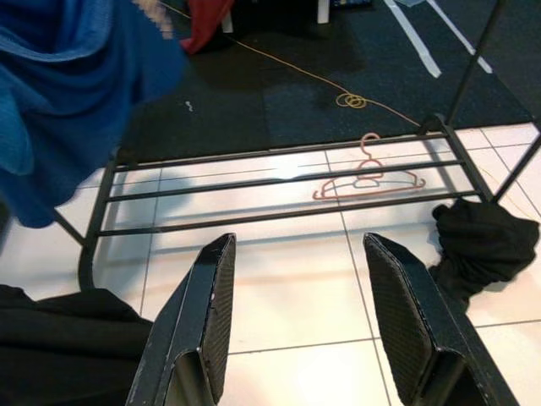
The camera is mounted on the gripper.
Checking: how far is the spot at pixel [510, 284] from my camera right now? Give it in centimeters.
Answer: Maybe 89.9 centimeters.
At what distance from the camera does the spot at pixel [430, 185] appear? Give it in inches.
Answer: 41.3 inches from the camera.
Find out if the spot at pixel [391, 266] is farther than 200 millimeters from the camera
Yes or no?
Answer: no
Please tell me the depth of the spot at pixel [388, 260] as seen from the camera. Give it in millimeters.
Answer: That's 92 millimeters.
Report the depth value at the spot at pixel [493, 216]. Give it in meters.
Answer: Roughly 0.842 meters from the viewpoint.
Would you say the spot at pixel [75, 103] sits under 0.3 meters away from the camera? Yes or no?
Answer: no
